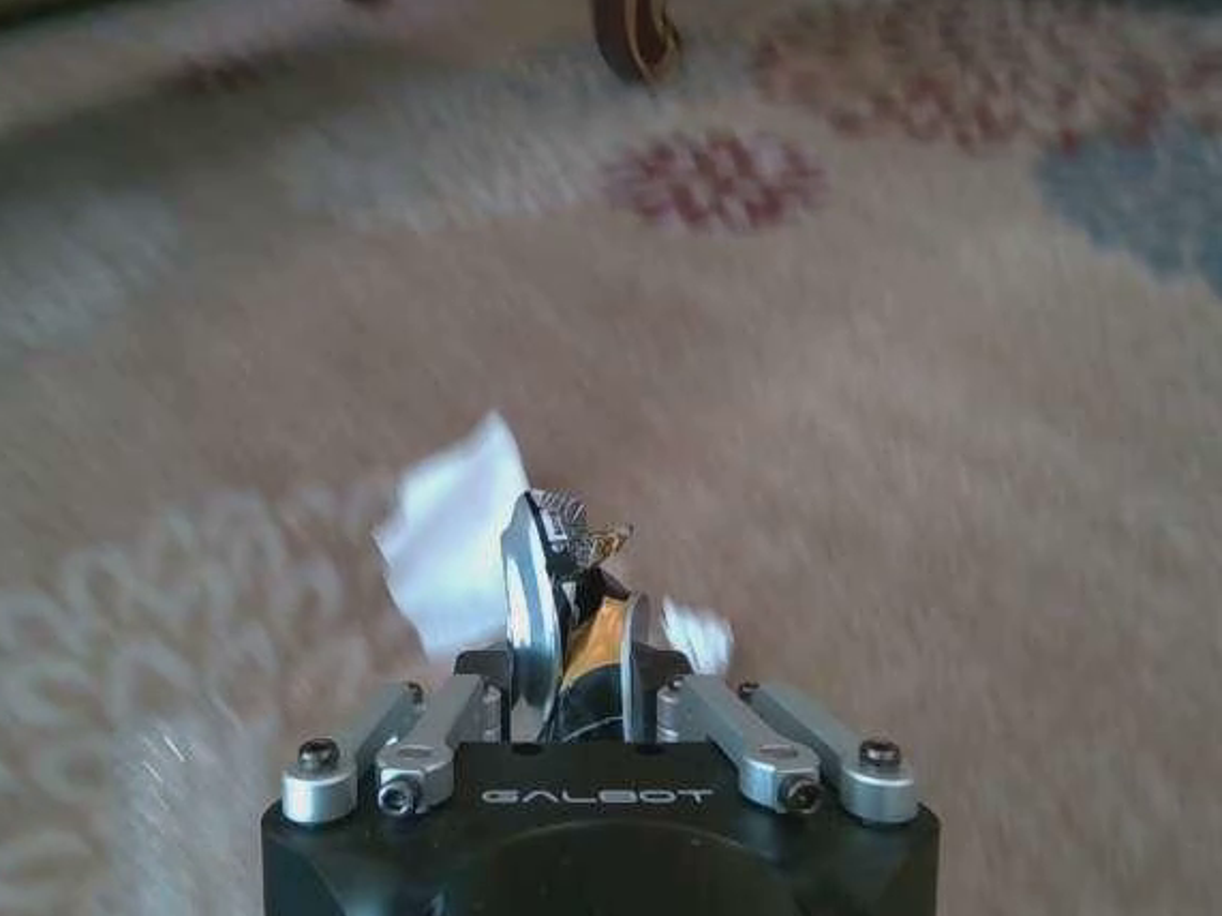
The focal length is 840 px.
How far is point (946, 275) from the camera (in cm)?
62.2
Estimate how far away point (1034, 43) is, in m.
0.95
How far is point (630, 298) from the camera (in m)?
0.64
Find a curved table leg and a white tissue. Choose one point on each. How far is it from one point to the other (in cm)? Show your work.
Curved table leg: at (638, 41), depth ≈ 93.5 cm
White tissue: at (439, 540), depth ≈ 42.4 cm
Difference in the image plane ≈ 54.8 cm
Depth difference = 93.5 − 42.4 = 51.1 cm
Distance = √(difference in the image plane² + depth difference²) = √(54.8² + 51.1²) = 74.9 cm
